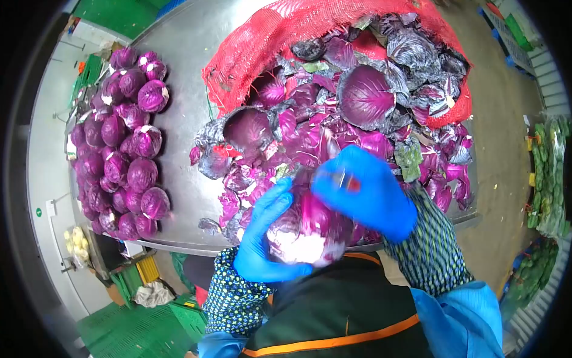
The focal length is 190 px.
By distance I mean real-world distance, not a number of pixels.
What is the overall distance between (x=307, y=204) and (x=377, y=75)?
0.31 meters

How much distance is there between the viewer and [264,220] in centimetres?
20.7

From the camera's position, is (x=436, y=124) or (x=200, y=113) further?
(x=200, y=113)

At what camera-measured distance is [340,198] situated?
191 mm

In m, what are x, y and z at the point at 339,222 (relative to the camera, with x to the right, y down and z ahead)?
(0.060, 0.050, 0.203)

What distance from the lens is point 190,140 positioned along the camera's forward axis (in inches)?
20.81

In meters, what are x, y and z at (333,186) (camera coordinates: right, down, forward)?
(0.050, 0.008, 0.192)

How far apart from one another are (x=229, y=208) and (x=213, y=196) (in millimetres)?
65

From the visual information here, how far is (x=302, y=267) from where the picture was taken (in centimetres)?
20.3

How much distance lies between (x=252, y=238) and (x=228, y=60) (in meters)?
0.41

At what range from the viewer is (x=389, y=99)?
0.998 ft

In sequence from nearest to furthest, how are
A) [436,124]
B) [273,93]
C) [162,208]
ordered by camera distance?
[436,124], [273,93], [162,208]

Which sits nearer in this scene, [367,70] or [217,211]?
[367,70]

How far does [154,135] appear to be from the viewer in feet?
1.61

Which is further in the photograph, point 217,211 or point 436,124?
point 217,211

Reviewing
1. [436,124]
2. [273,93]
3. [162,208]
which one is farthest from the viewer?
[162,208]

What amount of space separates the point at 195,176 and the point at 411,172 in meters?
0.57

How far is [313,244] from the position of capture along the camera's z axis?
19.2 cm

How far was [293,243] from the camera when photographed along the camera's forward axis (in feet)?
0.64

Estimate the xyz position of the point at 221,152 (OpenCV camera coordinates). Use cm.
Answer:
(-16.7, -6.8, 45.9)

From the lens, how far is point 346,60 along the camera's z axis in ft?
1.35

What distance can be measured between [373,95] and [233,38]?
38.0 centimetres

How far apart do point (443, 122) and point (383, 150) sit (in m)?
0.17
